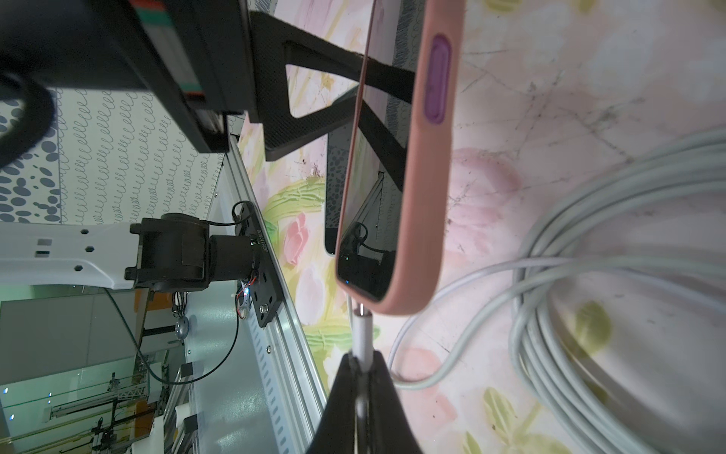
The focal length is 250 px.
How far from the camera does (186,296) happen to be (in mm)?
777

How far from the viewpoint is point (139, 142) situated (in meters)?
0.504

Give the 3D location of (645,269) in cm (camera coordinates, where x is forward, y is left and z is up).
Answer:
(10.4, -11.8, -1.9)

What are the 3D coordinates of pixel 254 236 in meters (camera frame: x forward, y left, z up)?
(0.400, 0.165, -0.022)

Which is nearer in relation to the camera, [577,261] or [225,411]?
[577,261]

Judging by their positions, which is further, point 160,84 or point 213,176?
point 213,176

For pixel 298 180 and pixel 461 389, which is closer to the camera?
pixel 461 389

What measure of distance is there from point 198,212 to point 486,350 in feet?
2.370

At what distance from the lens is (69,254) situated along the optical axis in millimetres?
251

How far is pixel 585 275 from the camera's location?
0.394 feet

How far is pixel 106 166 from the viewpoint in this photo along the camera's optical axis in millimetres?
504

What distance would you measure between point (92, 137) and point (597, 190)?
27.66 inches

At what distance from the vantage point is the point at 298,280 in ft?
1.028

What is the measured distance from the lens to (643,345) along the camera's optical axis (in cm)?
10.5

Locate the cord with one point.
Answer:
(550,251)

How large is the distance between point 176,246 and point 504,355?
347 mm

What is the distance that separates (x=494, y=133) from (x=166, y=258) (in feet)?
1.169

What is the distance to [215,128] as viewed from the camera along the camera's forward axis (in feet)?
0.363
